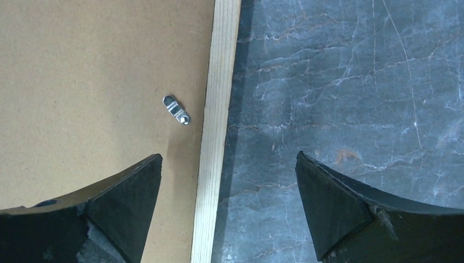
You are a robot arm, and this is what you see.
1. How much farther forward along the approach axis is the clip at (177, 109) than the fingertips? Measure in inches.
1.2in
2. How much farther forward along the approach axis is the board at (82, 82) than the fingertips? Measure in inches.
1.6in
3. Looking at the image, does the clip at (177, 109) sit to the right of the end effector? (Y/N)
N
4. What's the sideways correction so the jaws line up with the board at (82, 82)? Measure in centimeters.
Left by 9.6cm
